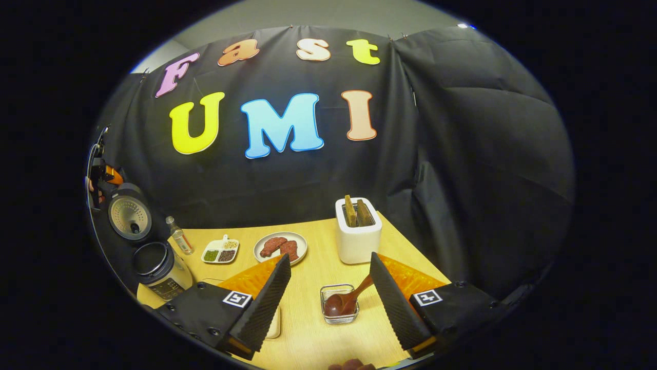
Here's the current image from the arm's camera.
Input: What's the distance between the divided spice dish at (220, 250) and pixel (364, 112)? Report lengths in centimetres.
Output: 102.0
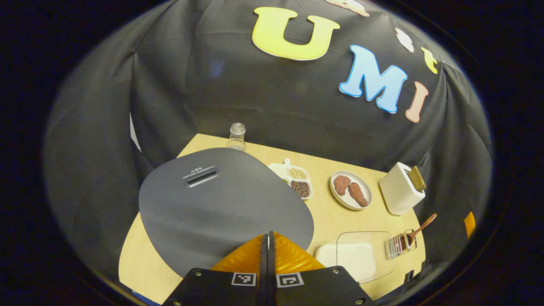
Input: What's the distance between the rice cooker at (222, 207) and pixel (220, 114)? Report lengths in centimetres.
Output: 55.8
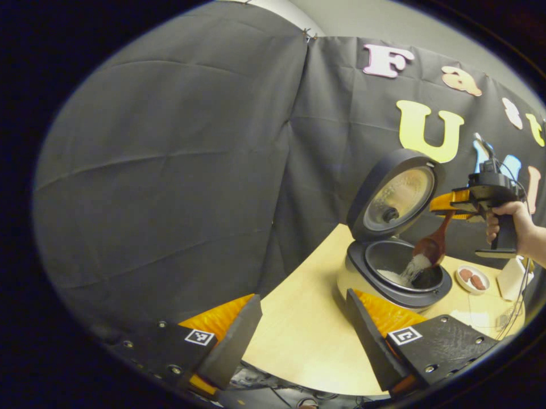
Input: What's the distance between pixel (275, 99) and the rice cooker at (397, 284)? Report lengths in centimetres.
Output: 93.7
